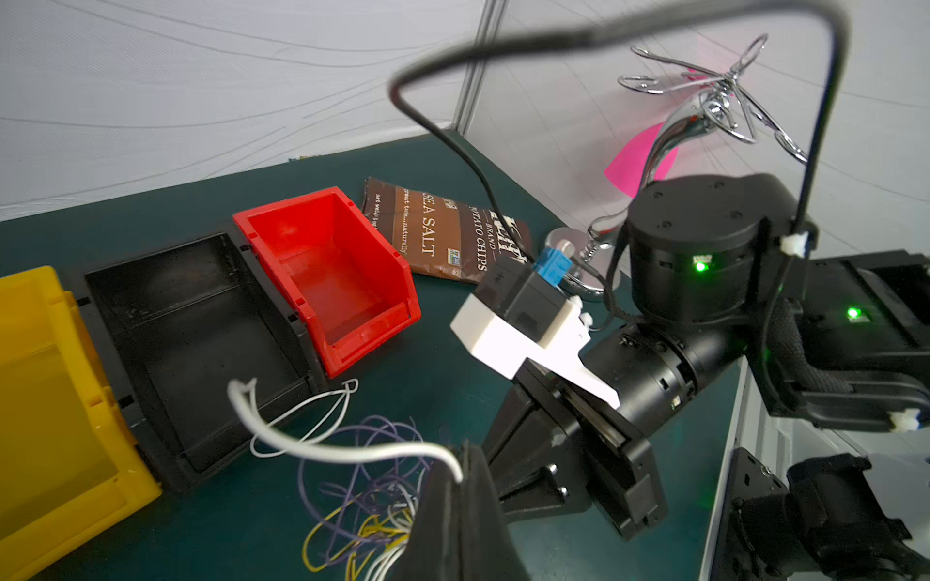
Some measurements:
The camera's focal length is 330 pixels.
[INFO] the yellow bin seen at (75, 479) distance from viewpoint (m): 0.238
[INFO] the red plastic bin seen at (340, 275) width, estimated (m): 0.119
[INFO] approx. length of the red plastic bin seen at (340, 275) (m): 0.180
